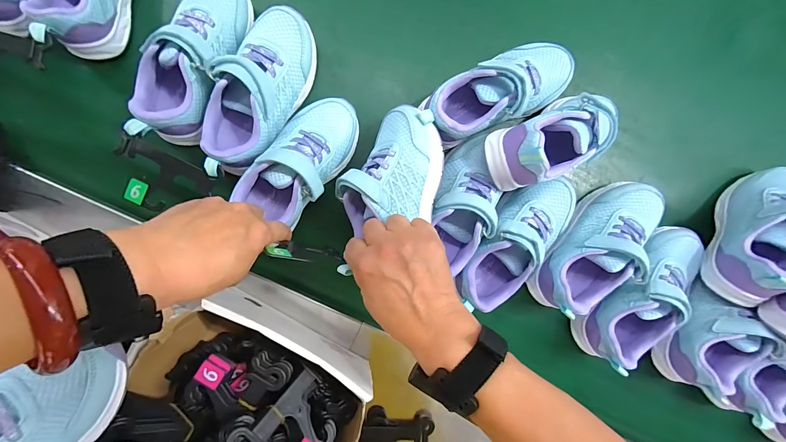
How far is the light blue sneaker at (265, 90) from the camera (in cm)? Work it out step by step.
Edges: (312, 33), (200, 146)
Real size parallel to the image plane: about 16.5 cm
Apparent size = sqrt((312 - 200)^2 + (146 - 33)^2) = 159 px
Focal length: about 350 px
Distance = focal length * real size / apparent size = 350 * 16.5 / 159 = 36.3 cm
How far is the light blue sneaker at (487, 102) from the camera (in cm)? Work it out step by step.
Edges: (434, 121), (572, 57)
Real size parallel to the image plane: about 16.3 cm
Apparent size = sqrt((572 - 434)^2 + (121 - 57)^2) = 152 px
Distance = focal length * real size / apparent size = 350 * 16.3 / 152 = 37.5 cm
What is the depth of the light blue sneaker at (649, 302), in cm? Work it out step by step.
Edges: (696, 234), (585, 352)
Real size parallel to the image plane: about 18.5 cm
Apparent size = sqrt((696 - 585)^2 + (352 - 234)^2) = 162 px
Distance = focal length * real size / apparent size = 350 * 18.5 / 162 = 40.0 cm
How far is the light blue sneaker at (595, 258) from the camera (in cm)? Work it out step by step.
Edges: (650, 185), (566, 315)
Real size parallel to the image plane: about 17.2 cm
Apparent size = sqrt((650 - 566)^2 + (315 - 185)^2) = 155 px
Distance = focal length * real size / apparent size = 350 * 17.2 / 155 = 38.8 cm
